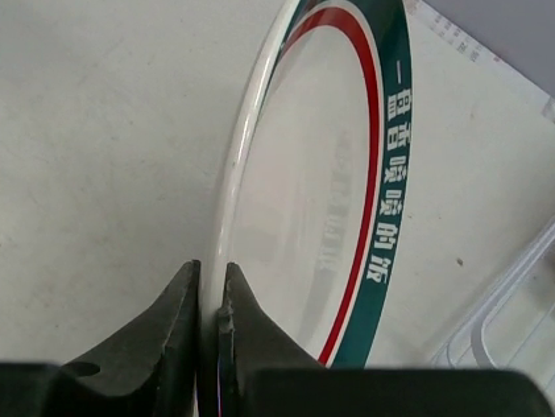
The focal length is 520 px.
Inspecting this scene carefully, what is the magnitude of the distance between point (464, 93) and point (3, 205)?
0.440m

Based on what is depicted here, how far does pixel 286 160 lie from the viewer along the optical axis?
19.1 cm

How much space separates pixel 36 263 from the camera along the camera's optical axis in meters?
0.338

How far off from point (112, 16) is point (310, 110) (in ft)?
1.057

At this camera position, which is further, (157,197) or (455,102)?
(455,102)

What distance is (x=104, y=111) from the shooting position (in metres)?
0.404

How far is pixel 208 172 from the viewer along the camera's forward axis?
409mm

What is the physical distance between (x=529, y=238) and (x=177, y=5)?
383 mm

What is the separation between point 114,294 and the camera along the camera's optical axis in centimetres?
34.6

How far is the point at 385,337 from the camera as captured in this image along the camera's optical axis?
39.6 centimetres

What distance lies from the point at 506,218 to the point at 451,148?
0.264 feet

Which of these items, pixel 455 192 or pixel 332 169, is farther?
pixel 455 192

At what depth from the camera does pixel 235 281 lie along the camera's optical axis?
0.410 feet

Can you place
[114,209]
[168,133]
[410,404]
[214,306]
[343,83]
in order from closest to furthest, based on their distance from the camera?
[410,404] → [214,306] → [343,83] → [114,209] → [168,133]

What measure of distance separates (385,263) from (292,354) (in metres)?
0.201

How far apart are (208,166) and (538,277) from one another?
0.988ft

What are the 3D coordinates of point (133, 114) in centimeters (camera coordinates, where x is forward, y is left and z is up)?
(41.1, 11.6, 7.6)

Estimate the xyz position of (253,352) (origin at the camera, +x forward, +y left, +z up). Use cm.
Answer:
(8.4, 0.4, -2.4)

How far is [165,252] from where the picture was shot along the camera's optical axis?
370 mm

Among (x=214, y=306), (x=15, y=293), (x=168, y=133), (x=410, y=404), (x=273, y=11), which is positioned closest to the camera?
(x=410, y=404)

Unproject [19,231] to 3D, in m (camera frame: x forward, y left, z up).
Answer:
(0.343, 0.179, -0.016)

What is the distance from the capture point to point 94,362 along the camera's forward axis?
0.076m

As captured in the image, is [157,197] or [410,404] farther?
[157,197]
